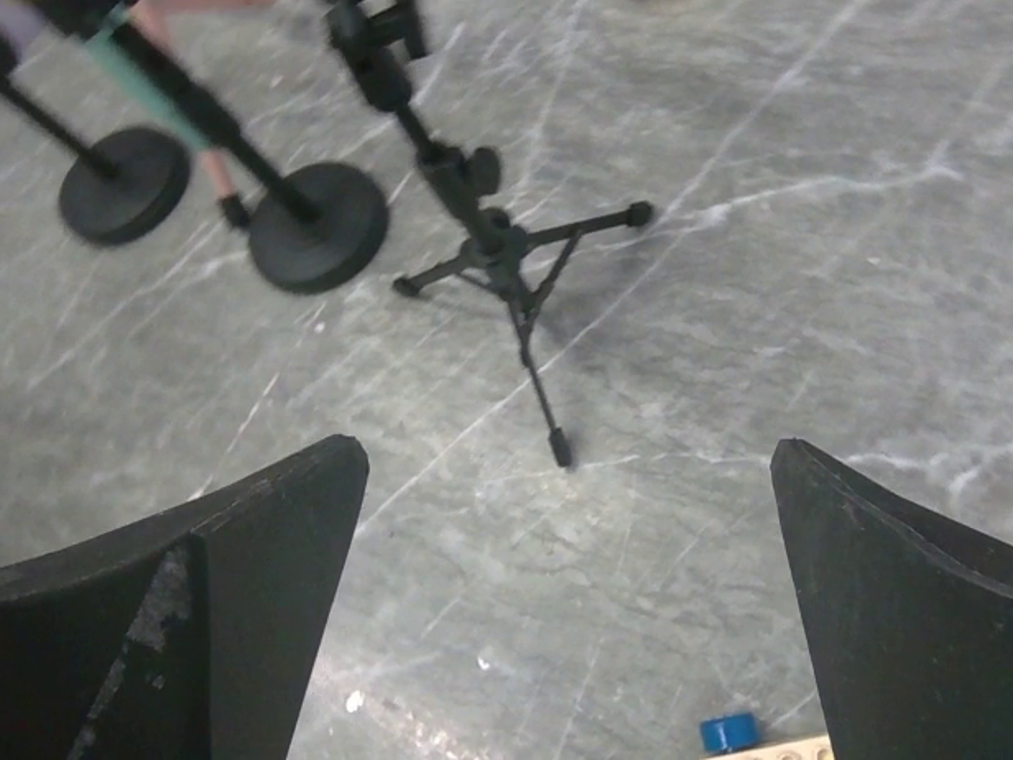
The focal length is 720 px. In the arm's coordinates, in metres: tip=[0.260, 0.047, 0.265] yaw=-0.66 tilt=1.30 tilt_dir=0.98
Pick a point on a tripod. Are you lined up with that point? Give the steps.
Tripod: at (459, 175)
Spot straight below the gripper: (691, 590)
Gap right in the picture ~ -0.079 m
Gap up in the picture ~ 0.162 m
Picture right, in the arm's axes = (cos(yaw), sin(yaw)) = (cos(-0.66), sin(-0.66)) = (0.790, -0.613)
Picture up, in the arm's axes = (-sin(yaw), cos(yaw)) = (0.613, 0.790)
Move = gap right * picture right + gap up * picture up = -0.079 * (0.790, -0.613) + 0.162 * (0.613, 0.790) = (0.037, 0.176) m
New position = tip + move = (0.260, 0.047) + (0.037, 0.176) = (0.297, 0.223) m
Distance to move = sqrt(0.037**2 + 0.176**2) = 0.180 m
Lined up (within 0.02 m)? 0.180 >= 0.02, so no
